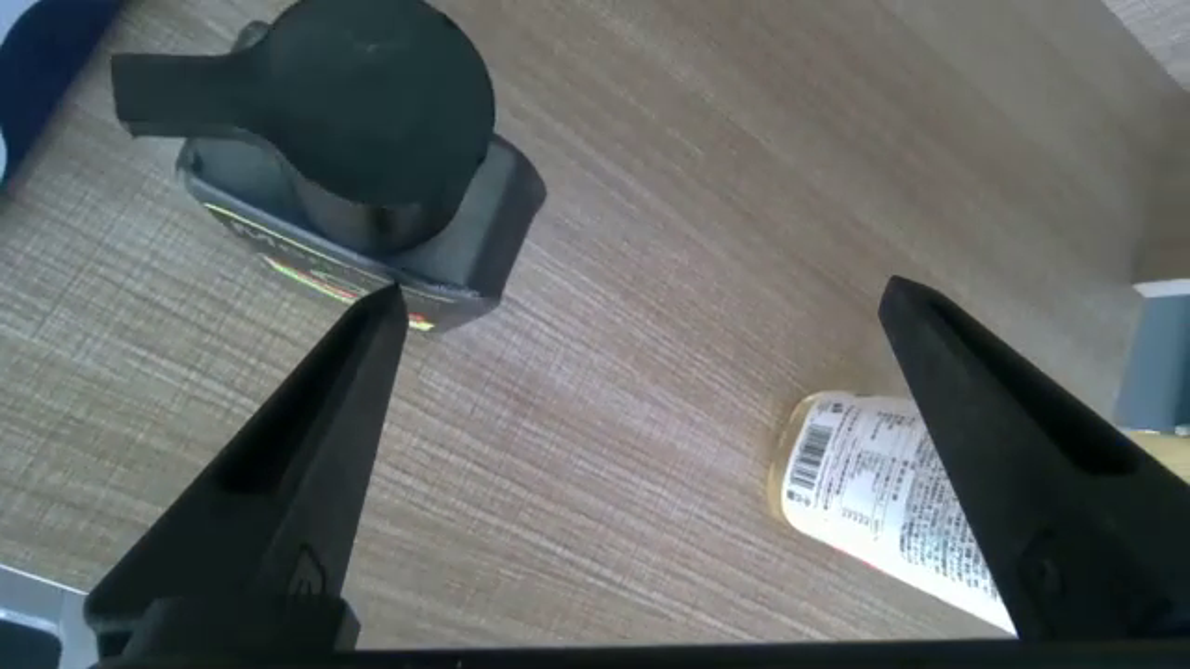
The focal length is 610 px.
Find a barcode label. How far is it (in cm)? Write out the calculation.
Position in the image: (807, 463)
Endpoints: (799, 488), (819, 426)
Span in the image = √((819 - 799)² + (488 - 426)²) = 65 px
Actual span ≈ 2.6 cm
Depth = focal length · actual span / span in the image = 610 · 2.6 / 65 = 24.4 cm
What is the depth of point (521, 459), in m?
0.223
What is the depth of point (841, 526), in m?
0.217
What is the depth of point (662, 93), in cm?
24.8
